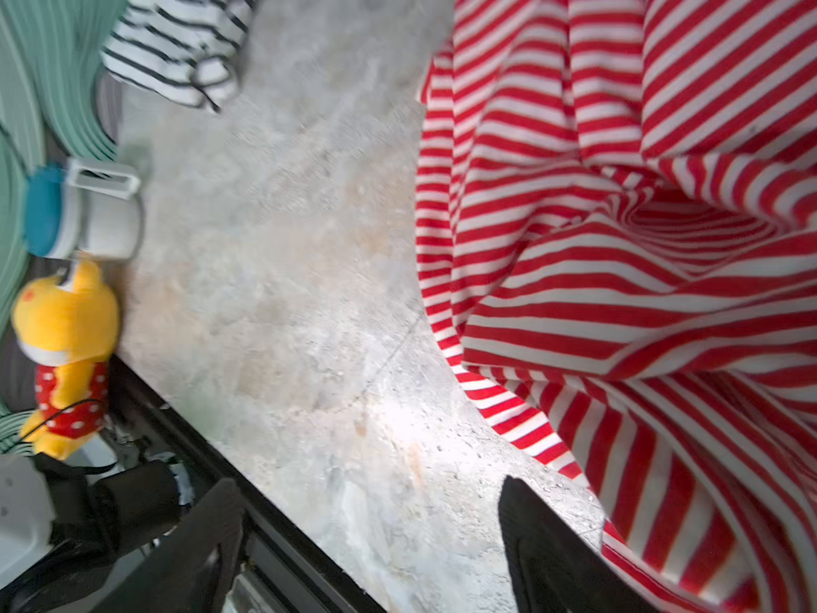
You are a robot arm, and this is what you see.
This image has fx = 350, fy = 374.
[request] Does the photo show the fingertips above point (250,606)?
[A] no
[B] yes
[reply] B
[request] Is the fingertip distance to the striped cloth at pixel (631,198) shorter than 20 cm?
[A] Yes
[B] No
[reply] A
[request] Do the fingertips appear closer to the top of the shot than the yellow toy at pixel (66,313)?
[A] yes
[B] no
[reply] B
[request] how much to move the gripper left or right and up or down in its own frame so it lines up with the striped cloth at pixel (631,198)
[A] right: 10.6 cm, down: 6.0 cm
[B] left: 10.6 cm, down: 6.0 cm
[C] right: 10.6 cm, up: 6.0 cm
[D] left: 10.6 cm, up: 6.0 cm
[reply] C
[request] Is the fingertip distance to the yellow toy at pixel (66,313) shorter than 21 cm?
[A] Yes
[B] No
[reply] B
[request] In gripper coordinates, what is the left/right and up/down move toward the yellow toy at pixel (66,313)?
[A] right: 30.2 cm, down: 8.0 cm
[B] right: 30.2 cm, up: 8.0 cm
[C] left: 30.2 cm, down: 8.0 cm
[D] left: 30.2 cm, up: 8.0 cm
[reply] C
